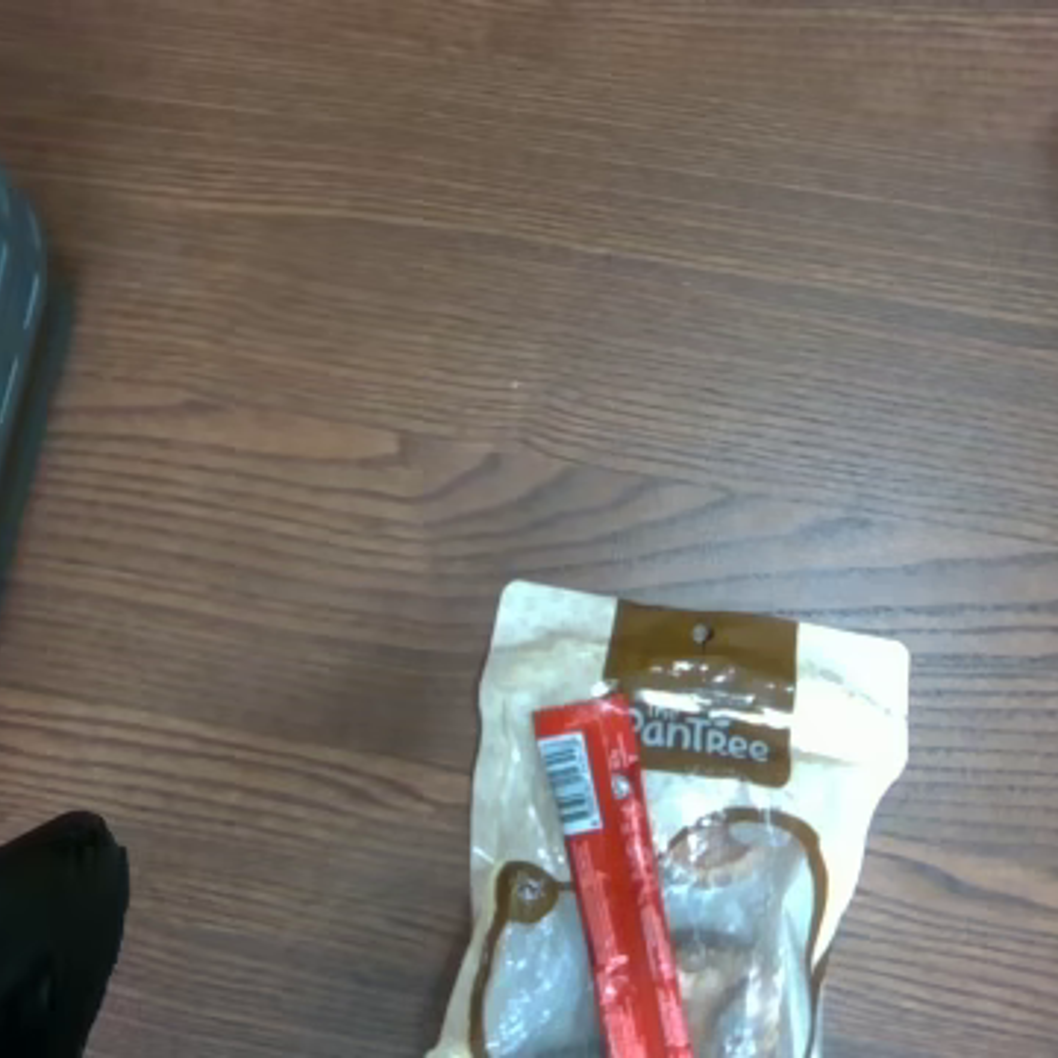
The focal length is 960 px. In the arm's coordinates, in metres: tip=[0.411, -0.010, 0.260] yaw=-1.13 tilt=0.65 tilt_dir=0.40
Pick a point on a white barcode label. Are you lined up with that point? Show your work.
White barcode label: pixel (565, 780)
Going straight down, the gripper lands at: (585, 765)
Offset right in the picture ≈ -0.007 m
Offset up in the picture ≈ -0.005 m
Picture right, in the arm's axes = (cos(yaw), sin(yaw)) = (cos(-1.13), sin(-1.13)) = (0.427, -0.904)
Picture up, in the arm's axes = (-sin(yaw), cos(yaw)) = (0.904, 0.427)
Move = offset right × picture right + offset up × picture up = -0.007 × (0.427, -0.904) + (-0.005) × (0.904, 0.427) = (-0.008, 0.004) m
Target = tip + move = (0.411, -0.010) + (-0.008, 0.004) = (0.403, -0.006) m
Length of the move = √((-0.008)² + 0.004²) = 0.009 m
Lined up (within 0.02 m)? 0.009 < 0.02, so yes
